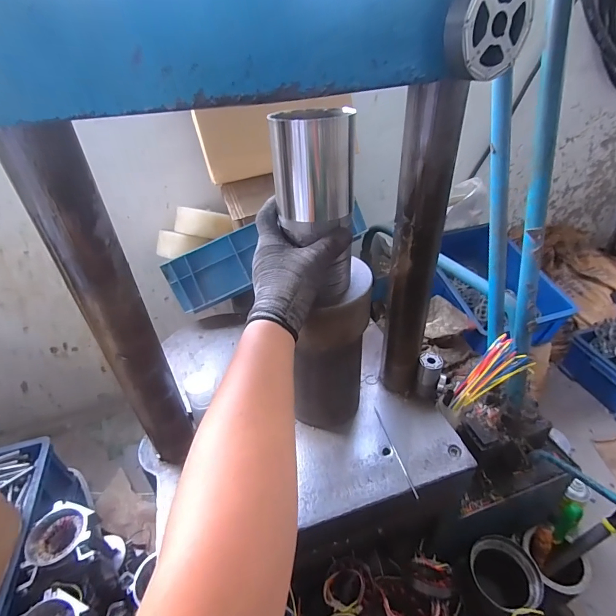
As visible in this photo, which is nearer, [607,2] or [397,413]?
[397,413]

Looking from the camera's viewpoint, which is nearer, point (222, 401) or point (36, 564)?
point (222, 401)

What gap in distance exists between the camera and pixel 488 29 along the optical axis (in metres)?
0.30

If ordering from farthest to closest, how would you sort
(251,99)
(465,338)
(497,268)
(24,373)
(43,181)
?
(24,373), (465,338), (497,268), (43,181), (251,99)

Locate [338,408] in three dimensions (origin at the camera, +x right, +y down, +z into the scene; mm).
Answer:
(51, 165, 600)

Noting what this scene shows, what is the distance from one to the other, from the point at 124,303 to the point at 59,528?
55.4cm

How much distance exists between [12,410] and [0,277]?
1.409 feet

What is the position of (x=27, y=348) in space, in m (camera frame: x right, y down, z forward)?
(-0.775, 0.113, 1.012)

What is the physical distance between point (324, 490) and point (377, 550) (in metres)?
0.32

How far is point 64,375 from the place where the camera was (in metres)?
1.09

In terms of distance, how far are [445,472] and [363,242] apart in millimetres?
598

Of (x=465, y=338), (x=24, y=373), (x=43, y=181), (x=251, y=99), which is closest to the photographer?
(x=251, y=99)

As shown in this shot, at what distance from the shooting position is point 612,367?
3.510 feet

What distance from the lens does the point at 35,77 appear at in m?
0.25

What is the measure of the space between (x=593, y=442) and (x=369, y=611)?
79.9cm

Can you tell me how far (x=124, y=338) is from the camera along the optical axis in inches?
16.67

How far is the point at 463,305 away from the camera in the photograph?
993 millimetres

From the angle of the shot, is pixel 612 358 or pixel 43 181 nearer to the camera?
pixel 43 181

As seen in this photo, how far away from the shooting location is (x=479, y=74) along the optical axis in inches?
12.40

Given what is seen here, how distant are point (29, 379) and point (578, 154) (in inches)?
74.69

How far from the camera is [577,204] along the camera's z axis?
1.43m

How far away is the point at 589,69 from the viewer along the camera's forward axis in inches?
42.26

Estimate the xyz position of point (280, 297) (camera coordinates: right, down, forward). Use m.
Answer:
(-0.029, -0.011, 0.381)
